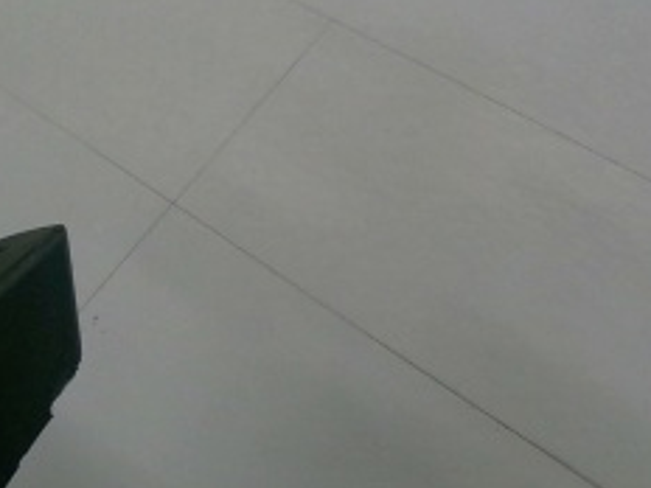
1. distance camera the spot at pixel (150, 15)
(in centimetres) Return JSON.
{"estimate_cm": 23.4}
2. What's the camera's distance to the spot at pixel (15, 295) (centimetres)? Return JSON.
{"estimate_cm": 7.3}
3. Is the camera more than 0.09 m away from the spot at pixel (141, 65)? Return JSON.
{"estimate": true}
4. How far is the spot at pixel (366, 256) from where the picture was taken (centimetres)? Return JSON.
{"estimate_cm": 19.4}
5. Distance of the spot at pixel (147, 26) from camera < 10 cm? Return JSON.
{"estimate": false}
